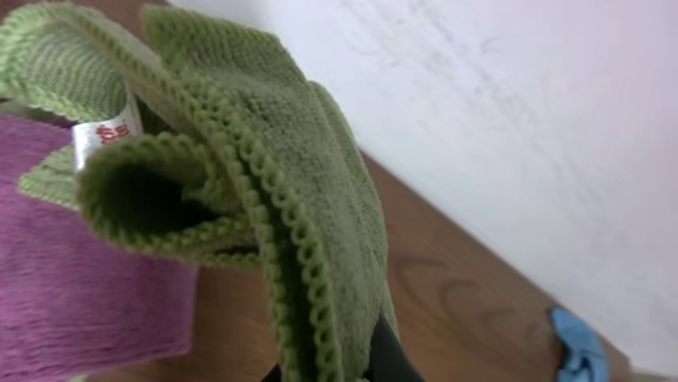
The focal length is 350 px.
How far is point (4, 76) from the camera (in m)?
0.08
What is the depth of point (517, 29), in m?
0.28
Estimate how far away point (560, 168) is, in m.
0.40
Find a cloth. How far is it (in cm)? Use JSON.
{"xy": [184, 207], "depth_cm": 7.7}
